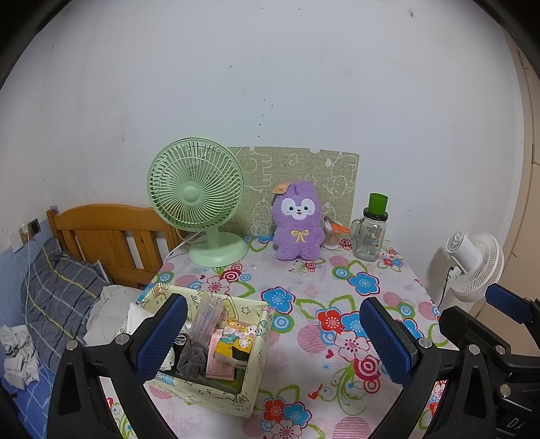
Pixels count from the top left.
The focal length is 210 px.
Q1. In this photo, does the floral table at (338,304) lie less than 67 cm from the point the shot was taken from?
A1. Yes

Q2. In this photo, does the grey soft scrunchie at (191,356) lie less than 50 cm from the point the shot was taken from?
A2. Yes

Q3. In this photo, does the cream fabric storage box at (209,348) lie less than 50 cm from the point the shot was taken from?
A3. Yes

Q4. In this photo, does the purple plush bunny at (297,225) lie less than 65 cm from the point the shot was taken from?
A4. Yes

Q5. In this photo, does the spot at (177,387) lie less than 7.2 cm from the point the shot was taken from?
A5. No

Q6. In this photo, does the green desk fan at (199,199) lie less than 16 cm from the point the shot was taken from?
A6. No

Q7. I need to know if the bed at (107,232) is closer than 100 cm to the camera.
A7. Yes

